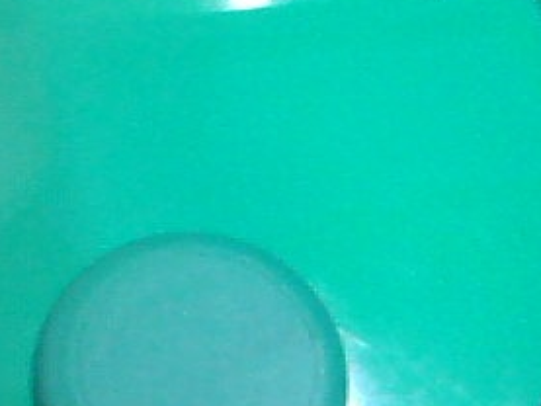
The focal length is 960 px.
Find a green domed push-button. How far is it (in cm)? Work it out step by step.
Pixel: (192, 367)
Edges: (36, 385), (344, 385)
Span in pixels = 344 - 36 = 308 px
Real span ~ 3.7 cm
Distance = focal length * real span / span in pixels = 960 * 3.7 / 308 = 11.5 cm
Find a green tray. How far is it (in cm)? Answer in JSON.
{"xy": [401, 47], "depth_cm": 25.5}
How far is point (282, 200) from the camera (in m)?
0.22
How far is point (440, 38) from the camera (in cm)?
25.9
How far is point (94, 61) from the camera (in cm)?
23.6
